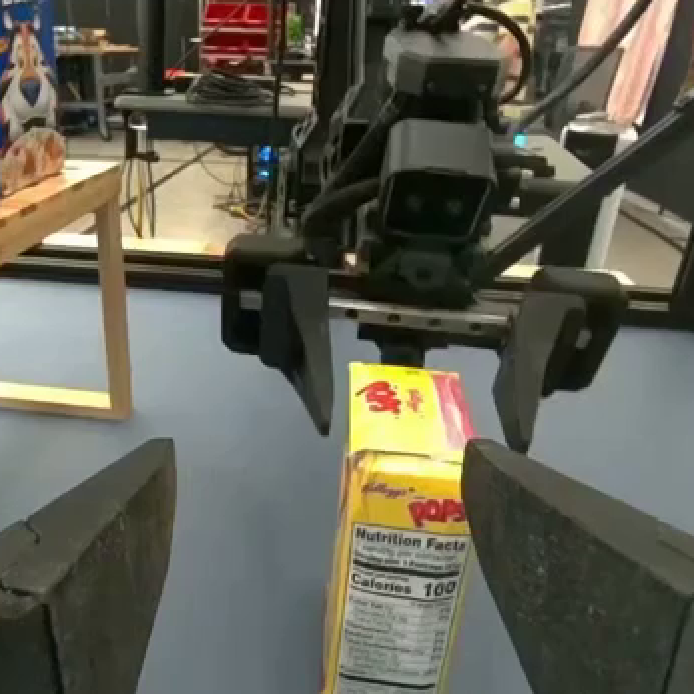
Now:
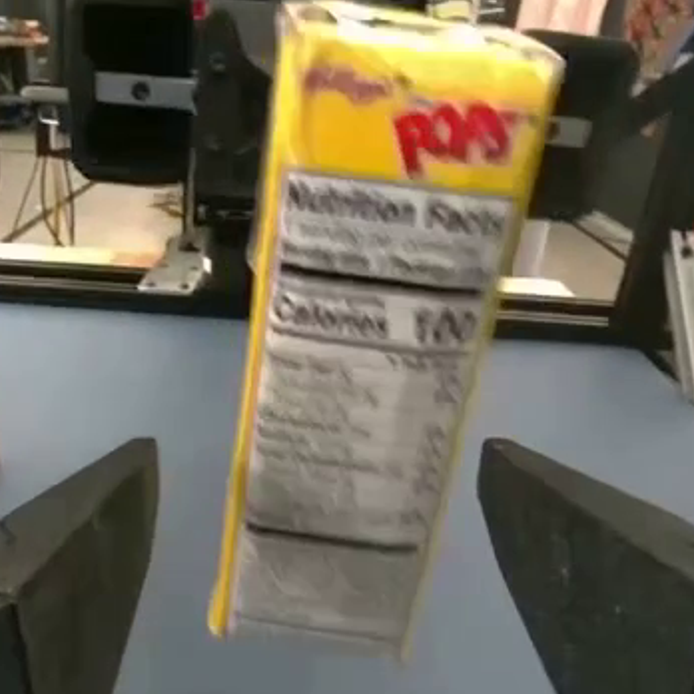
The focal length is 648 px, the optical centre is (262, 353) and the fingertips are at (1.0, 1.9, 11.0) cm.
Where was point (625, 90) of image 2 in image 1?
[681, 94]
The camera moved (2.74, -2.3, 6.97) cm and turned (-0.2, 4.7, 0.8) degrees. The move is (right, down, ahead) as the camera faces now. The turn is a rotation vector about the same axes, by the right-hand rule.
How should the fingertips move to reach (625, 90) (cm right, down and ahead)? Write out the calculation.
Same point in image 1: (681, 94)
Lens distortion: small, but there's too little parallax to triangulate reliably
Estimated depth ≈ 20.4 cm
Right of the camera = (x − centre x) × depth / focal length = (625 − 262) × 20.4 / 648 = 11.4 cm
Down from the camera = (y − centre y) × depth / focal length = (90 − 353) × 20.4 / 648 = -8.3 cm
Offset = (right, down, depth) − fingertips = (11.4, -8.3, 20.4) − (1.0, 1.9, 11.0) = (10.4, -10.2, 9.4) cm
Between the fingers? no
